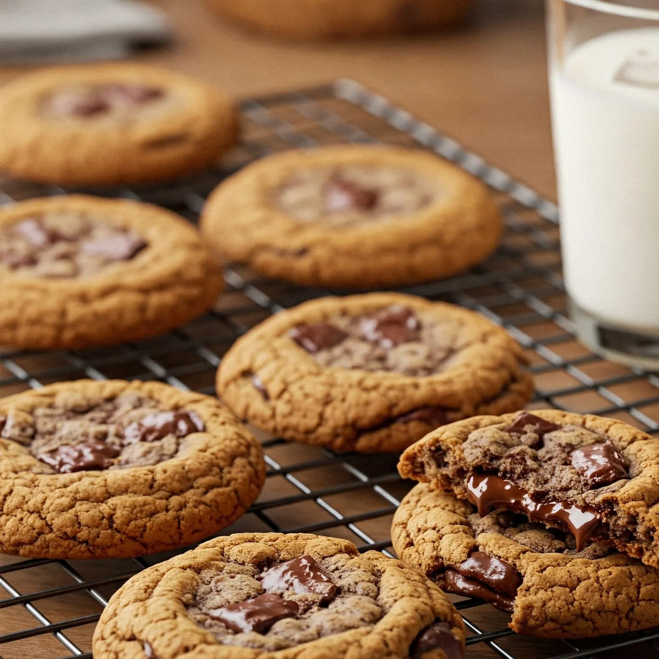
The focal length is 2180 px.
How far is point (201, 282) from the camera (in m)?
0.677
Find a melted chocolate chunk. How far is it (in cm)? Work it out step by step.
Location: (529, 507)
Edge pixels: (465, 482), (593, 527)
Span in the image = √((593 − 465)² + (527 − 482)²) = 136 px
True span ≈ 3.3 cm
Distance = focal length × true span / span in the image = 2180 × 3.3 / 136 = 52.9 cm
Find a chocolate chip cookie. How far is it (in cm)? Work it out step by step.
Location: (277, 634)
Edge pixels: (93, 637), (463, 632)
Span in the image = √((463 − 93)² + (637 − 632)²) = 370 px
True span ≈ 8.3 cm
Distance = focal length × true span / span in the image = 2180 × 8.3 / 370 = 48.9 cm
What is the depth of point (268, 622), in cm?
49.1
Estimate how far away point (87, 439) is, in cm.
57.2
